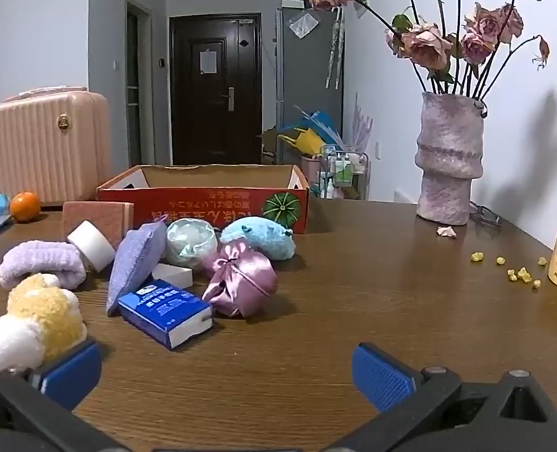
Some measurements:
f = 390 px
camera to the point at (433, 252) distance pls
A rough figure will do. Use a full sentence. Relative to the camera, the point at (433, 252) sits at a depth of 0.5 meters.
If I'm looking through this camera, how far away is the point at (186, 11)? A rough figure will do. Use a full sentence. From the viewpoint of this photo, the point at (186, 11) is 4.4 meters away.
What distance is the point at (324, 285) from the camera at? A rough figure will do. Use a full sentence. The distance between the lens and the point at (324, 285) is 0.4 meters.
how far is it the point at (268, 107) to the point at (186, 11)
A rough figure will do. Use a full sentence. The distance separating the point at (268, 107) and the point at (186, 11) is roughly 1.7 meters.
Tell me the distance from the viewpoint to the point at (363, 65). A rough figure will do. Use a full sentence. From the lens, the point at (363, 65) is about 2.3 meters away.
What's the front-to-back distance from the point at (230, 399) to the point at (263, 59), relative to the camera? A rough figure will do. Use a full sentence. The point at (263, 59) is more remote from the camera than the point at (230, 399) by 4.4 meters.
